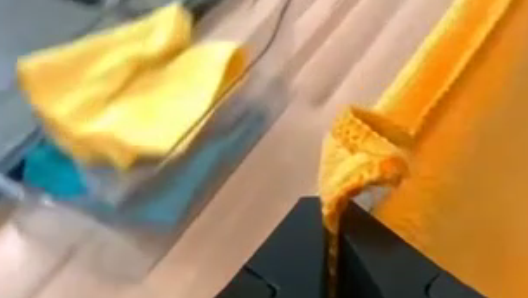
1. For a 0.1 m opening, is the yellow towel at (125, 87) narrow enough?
no
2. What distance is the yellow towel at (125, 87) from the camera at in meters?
0.461 m
